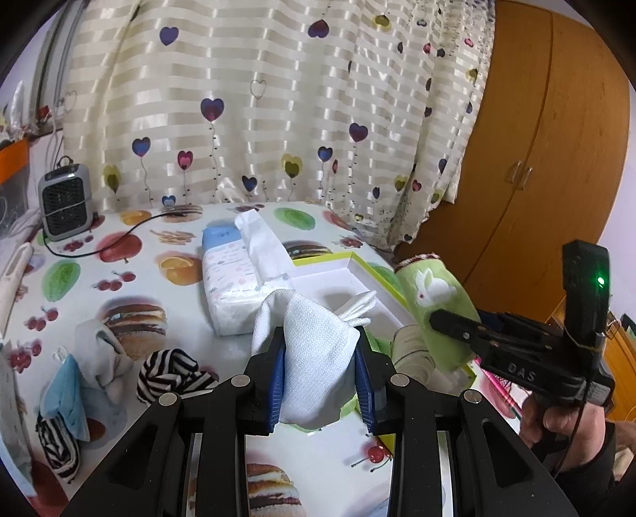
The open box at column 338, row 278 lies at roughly 39.7 centimetres from the camera.
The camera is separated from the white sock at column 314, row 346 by 9.6 centimetres.
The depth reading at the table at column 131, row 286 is 26.3 centimetres.
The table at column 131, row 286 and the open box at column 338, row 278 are 31.6 centimetres apart.
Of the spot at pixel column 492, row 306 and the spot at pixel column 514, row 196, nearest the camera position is the spot at pixel column 514, row 196.
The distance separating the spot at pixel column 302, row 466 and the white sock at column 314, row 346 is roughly 15.9 centimetres.
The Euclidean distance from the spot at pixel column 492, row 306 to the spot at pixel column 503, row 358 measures 92.6 centimetres.
